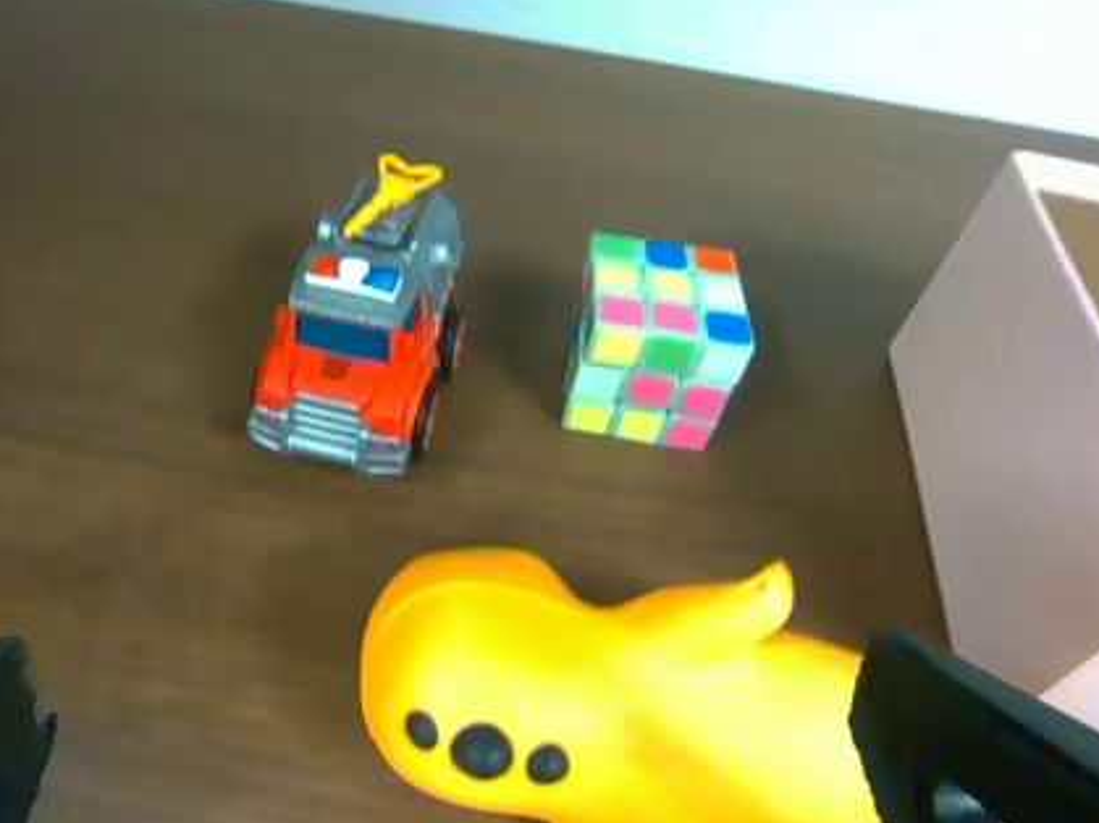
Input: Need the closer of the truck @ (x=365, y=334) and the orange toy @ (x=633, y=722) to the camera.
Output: The orange toy is the nearer one.
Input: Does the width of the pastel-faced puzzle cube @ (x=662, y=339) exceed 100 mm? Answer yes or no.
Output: No
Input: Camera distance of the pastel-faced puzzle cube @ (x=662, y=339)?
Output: I'd estimate 294 mm.
